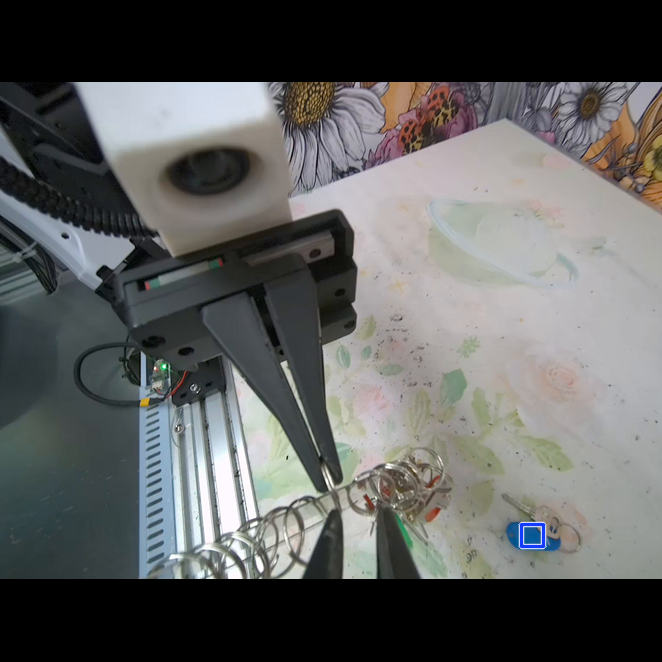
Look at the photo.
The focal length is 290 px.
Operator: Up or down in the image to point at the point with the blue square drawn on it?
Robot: down
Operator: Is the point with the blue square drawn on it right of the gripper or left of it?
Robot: right
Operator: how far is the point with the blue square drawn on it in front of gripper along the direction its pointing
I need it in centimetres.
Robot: 11.2
